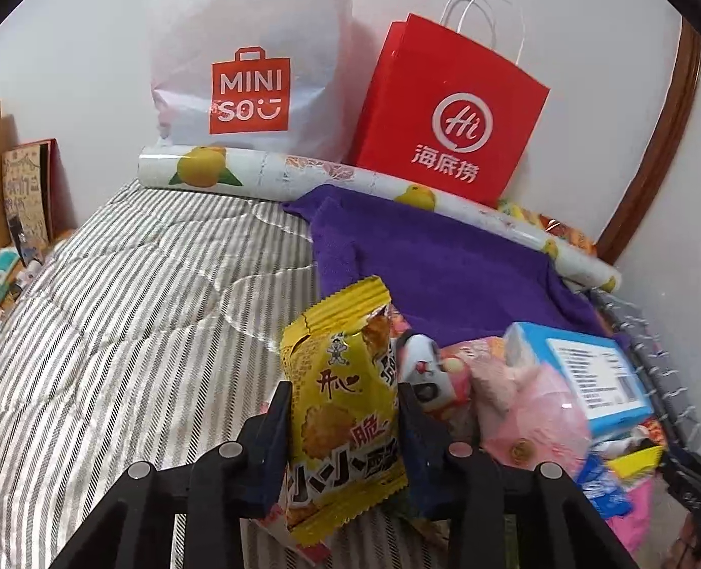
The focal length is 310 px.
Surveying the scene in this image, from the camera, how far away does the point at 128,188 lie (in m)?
0.294

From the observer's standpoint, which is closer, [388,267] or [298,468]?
[298,468]

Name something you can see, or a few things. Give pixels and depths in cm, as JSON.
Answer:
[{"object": "red paper bag", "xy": [451, 112], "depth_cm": 34.1}, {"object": "yellow cracker packet", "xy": [342, 411], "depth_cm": 8.8}, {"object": "purple towel", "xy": [441, 259], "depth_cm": 34.0}, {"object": "white Miniso bag", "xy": [248, 61], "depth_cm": 25.8}, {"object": "striped bed cover", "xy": [121, 340], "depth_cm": 15.1}, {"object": "lemon-print roll", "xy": [375, 183], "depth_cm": 33.9}]

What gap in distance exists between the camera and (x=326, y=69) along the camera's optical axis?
27.8cm

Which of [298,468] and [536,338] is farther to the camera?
[536,338]

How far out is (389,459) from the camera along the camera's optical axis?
0.092 m

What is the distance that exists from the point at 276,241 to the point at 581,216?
706 millimetres

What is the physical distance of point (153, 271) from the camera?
0.206m

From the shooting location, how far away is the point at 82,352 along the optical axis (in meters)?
0.133

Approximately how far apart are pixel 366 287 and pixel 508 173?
1.336 feet

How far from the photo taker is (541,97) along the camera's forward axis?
321 millimetres

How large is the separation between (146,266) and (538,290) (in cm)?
43.8

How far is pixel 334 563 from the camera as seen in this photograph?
93mm

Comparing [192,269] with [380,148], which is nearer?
[192,269]

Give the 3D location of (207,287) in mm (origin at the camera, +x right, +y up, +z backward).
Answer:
(-105, -1, -212)

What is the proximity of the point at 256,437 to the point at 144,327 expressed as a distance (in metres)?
0.138

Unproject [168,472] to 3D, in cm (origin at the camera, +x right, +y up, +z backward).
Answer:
(-4.9, -5.0, -6.2)

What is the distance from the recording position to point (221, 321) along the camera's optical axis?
191 millimetres
